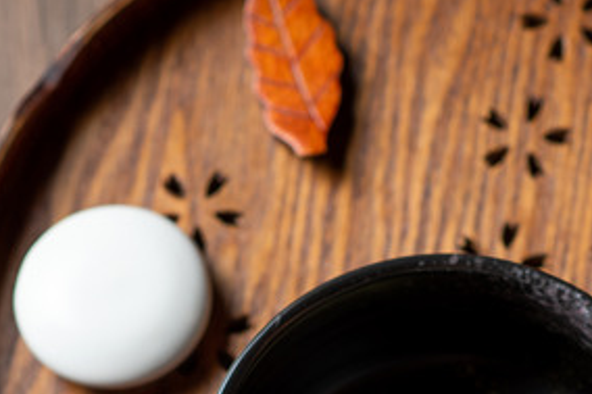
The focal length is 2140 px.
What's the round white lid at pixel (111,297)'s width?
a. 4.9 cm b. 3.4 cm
a

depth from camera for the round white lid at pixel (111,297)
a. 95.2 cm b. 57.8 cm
b

